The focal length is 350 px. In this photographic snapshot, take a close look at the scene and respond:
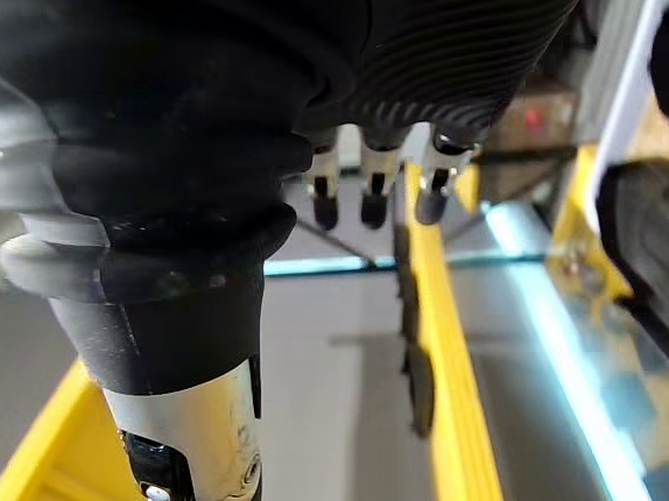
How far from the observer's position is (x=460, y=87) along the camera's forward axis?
7.4 cm

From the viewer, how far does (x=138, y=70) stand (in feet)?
0.131

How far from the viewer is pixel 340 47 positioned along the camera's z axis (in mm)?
52

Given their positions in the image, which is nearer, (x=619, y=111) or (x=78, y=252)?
(x=78, y=252)

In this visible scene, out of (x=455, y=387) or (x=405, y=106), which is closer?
(x=405, y=106)

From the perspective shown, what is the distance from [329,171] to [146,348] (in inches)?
3.93

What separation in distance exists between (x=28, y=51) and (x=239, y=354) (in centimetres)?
4.9

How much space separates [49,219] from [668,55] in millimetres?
516

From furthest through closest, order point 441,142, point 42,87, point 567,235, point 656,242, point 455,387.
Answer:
point 567,235, point 455,387, point 656,242, point 441,142, point 42,87

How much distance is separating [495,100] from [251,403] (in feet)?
0.274

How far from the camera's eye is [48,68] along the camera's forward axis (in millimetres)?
39

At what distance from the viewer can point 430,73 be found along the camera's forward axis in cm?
7.0

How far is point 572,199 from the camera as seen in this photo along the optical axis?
108.6 cm

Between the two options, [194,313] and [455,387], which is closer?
[194,313]

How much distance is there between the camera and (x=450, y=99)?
0.077 m

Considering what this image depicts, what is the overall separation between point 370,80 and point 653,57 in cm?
47.4

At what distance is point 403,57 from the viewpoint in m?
0.066

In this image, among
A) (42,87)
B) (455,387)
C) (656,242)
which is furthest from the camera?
(455,387)

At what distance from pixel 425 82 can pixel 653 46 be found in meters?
0.467

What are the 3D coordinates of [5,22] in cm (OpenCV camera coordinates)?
(-3.5, -2.4, 3.7)

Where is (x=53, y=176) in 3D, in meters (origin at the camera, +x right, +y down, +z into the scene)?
(-0.034, -0.009, 0.042)

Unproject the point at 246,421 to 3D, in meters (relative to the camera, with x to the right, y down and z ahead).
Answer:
(-0.018, 0.034, 0.068)

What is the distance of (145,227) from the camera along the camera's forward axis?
0.155ft
